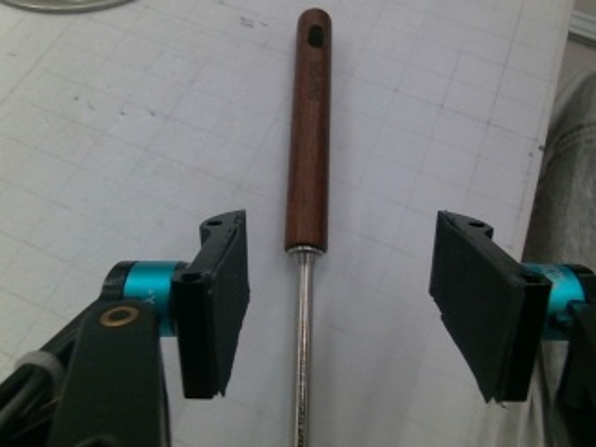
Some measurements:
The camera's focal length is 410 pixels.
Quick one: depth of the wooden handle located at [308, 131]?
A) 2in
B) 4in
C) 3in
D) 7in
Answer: D)
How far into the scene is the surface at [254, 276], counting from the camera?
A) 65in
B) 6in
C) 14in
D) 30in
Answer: B)
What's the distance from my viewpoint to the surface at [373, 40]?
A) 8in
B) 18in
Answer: A)
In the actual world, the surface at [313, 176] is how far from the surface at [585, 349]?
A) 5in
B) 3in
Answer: A)
